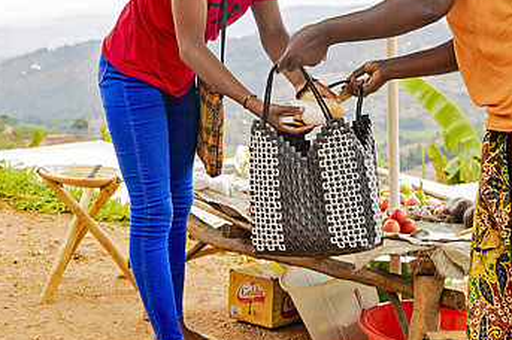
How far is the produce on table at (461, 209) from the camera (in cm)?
340.8
